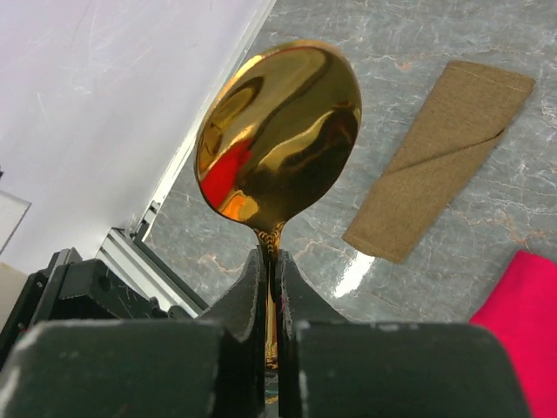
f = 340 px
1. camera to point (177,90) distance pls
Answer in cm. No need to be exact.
About 60 cm from the camera.
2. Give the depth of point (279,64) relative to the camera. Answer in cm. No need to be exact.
The camera is 10 cm from point (279,64).
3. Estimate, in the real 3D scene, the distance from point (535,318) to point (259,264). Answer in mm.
Approximately 328 mm.
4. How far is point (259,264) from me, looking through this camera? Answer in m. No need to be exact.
It's roughly 0.12 m from the lens.
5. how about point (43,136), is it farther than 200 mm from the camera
yes
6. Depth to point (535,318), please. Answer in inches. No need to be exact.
Looks like 13 in.
